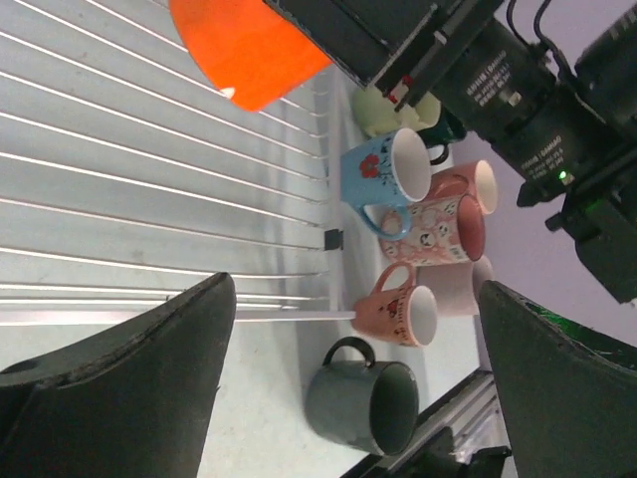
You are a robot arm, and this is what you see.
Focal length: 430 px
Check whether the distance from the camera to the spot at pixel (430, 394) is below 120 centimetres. yes
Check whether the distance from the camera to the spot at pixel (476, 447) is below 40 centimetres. no
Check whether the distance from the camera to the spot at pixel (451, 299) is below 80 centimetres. yes
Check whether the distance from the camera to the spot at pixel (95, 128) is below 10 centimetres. no
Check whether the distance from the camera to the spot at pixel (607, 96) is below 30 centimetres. yes
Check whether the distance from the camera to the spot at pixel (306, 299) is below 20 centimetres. no
